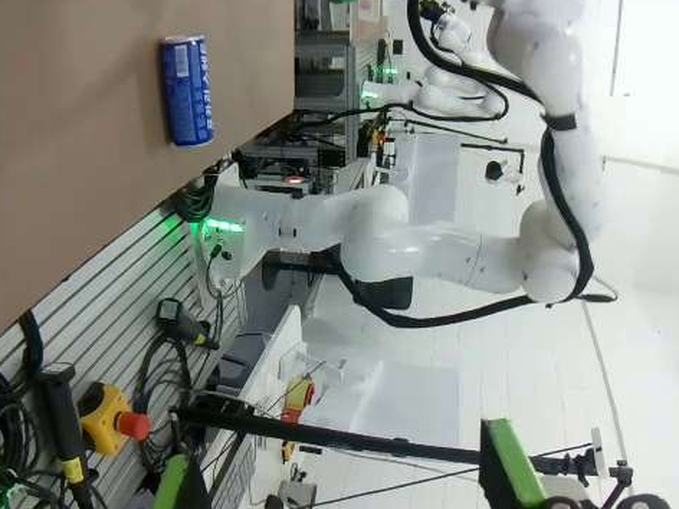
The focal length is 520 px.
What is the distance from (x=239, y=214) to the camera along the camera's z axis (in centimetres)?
100.3

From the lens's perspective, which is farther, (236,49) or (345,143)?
(345,143)

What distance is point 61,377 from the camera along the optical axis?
584 mm

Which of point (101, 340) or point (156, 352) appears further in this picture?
point (156, 352)

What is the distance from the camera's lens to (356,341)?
421.1 centimetres

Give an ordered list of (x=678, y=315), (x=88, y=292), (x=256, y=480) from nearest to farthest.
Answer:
(x=88, y=292)
(x=256, y=480)
(x=678, y=315)

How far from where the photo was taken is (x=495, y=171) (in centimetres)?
312.5

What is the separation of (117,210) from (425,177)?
8.662 feet

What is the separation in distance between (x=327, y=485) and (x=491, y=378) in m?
1.63

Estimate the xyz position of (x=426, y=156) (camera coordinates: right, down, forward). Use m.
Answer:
(0.507, -0.578, 2.985)

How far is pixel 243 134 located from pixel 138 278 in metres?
0.30

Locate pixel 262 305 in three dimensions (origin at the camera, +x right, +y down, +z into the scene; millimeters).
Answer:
(-560, 369, 3754)

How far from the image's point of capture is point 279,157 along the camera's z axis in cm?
314.3

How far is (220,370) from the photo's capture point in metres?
1.22

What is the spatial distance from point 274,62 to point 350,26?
1.60m

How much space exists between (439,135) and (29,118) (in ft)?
8.96

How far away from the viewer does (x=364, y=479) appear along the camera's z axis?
8.927 ft

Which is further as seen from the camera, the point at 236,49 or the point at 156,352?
the point at 156,352

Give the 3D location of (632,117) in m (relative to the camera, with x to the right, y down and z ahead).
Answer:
(2.585, -1.250, 4.018)

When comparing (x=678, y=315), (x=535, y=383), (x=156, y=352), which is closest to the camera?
(x=156, y=352)

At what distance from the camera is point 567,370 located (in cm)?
375.1

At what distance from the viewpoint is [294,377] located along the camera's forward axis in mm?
1362

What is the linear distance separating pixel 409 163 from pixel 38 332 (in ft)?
8.66
